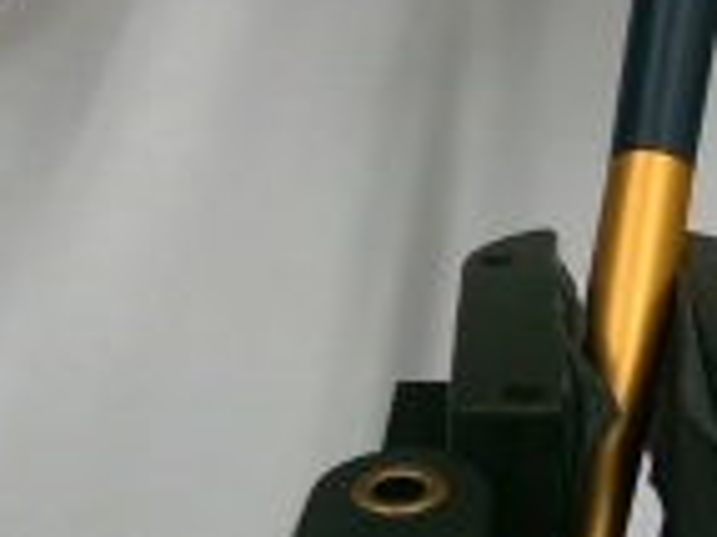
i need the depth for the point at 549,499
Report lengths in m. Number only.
0.078

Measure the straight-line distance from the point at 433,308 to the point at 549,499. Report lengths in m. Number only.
0.130

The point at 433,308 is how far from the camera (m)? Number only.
0.208

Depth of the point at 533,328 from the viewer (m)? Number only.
0.091

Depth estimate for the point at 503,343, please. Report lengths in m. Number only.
0.088

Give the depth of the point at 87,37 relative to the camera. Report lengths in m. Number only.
0.274

